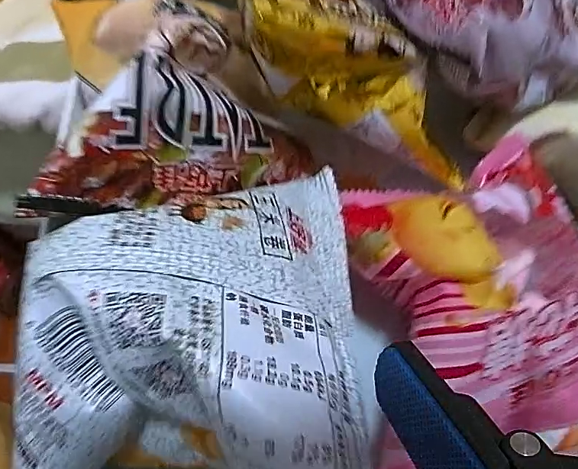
<question>At what distance from the camera does pixel column 204, row 108 appear? No need to be exact.</question>
<answer>156 millimetres</answer>
<question>At what distance from the camera does pixel column 381, row 95 appear? No need to be exact.</question>
<answer>162 millimetres</answer>
<question>At what distance from the camera does pixel column 353, row 248 appear? No need to be exact.</question>
<answer>155 millimetres</answer>
<question>At what distance from the camera does pixel column 472, row 52 appear? No need to be exact.</question>
<answer>152 millimetres</answer>
<question>At what distance from the camera does pixel column 207, row 5 appear? No need to be exact.</question>
<answer>163 millimetres</answer>
<question>At what distance from the camera does pixel column 327, row 192 appear? No need to be exact.</question>
<answer>158 millimetres</answer>
<question>Give me the range from the camera to pixel column 350, row 221. No need to be exact.</question>
<answer>154 millimetres</answer>
<question>Distance between pixel column 207, row 5 and pixel column 350, row 221 please
No need to be exact.</question>
<answer>96 millimetres</answer>
